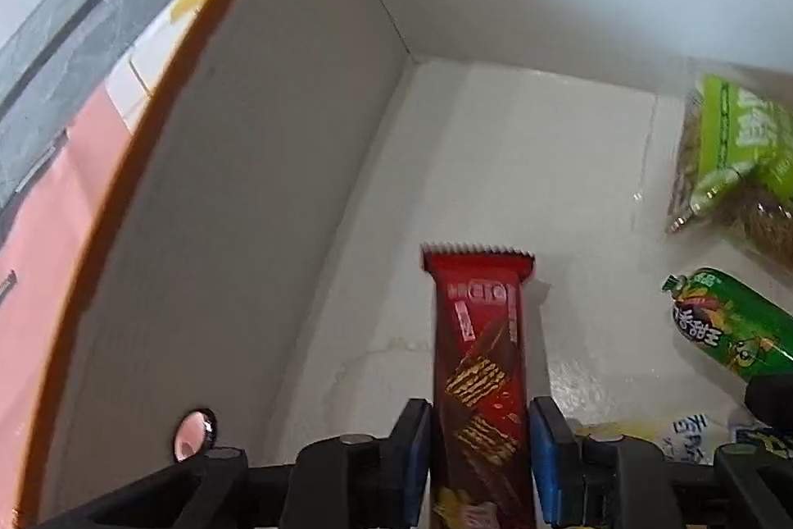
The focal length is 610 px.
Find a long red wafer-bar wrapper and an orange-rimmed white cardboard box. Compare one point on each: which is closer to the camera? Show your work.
Long red wafer-bar wrapper: at (482, 524), depth ≈ 13.2 cm
Orange-rimmed white cardboard box: at (436, 47), depth ≈ 24.0 cm
Depths: 13.2 < 24.0
Closer: long red wafer-bar wrapper
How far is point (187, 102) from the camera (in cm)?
14.7
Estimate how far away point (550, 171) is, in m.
0.22
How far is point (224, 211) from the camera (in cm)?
17.1
